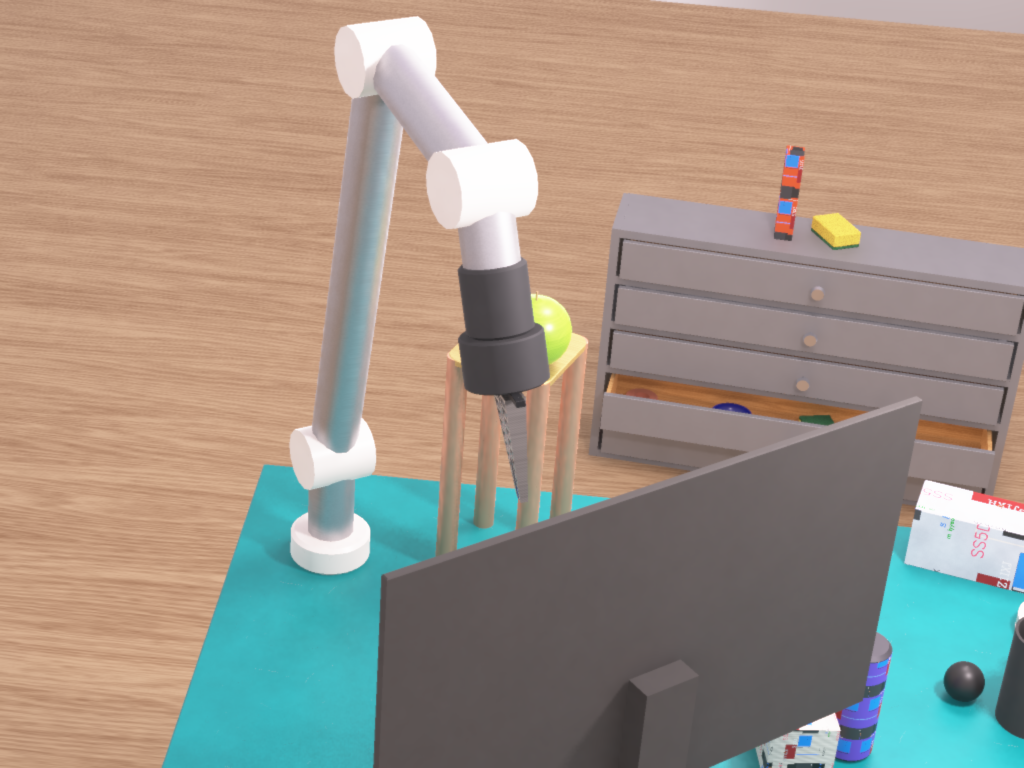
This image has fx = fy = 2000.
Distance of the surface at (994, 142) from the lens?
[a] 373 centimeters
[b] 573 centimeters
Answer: b
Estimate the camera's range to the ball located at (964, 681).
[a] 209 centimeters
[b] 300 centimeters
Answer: a
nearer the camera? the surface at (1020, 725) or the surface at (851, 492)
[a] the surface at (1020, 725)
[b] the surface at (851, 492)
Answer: b
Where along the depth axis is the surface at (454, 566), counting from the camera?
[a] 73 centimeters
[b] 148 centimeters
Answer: b
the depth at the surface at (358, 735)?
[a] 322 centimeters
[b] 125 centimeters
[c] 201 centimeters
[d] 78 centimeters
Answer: c
